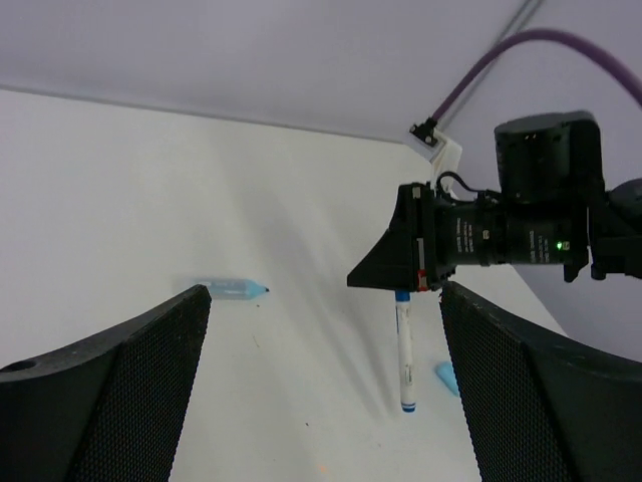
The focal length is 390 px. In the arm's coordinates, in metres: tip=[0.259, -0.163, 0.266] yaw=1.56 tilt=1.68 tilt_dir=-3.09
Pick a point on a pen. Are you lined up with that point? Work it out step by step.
Pen: pixel (404, 352)
Spot straight below the gripper: (182, 479)
Gap right in the picture ≈ 0.185 m
Gap up in the picture ≈ 0.126 m
Picture right, in the arm's axes = (cos(yaw), sin(yaw)) = (cos(1.56), sin(1.56)) = (0.011, 1.000)
Picture up, in the arm's axes = (-sin(yaw), cos(yaw)) = (-1.000, 0.011)
Move = gap right · picture right + gap up · picture up = 0.185 · (0.011, 1.000) + 0.126 · (-1.000, 0.011) = (-0.124, 0.186) m
Goal = tip + move = (0.259, -0.163) + (-0.124, 0.186) = (0.135, 0.023) m
Length of the move = √((-0.124)² + 0.186²) = 0.224 m
Lined up (within 0.02 m)? 0.224 ≥ 0.02, so no
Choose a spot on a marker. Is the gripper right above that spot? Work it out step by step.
Marker: pixel (226, 292)
Spot straight below the gripper: (182, 479)
Gap right in the picture ≈ -0.003 m
Gap up in the picture ≈ 0.179 m
Picture right, in the arm's axes = (cos(yaw), sin(yaw)) = (cos(1.56), sin(1.56)) = (0.011, 1.000)
Picture up, in the arm's axes = (-sin(yaw), cos(yaw)) = (-1.000, 0.011)
Move = gap right · picture right + gap up · picture up = -0.003 · (0.011, 1.000) + 0.179 · (-1.000, 0.011) = (-0.179, -0.001) m
Goal = tip + move = (0.259, -0.163) + (-0.179, -0.001) = (0.080, -0.164) m
Length of the move = √((-0.179)² + (-0.001)²) = 0.179 m
Lined up (within 0.02 m)? 0.179 ≥ 0.02, so no
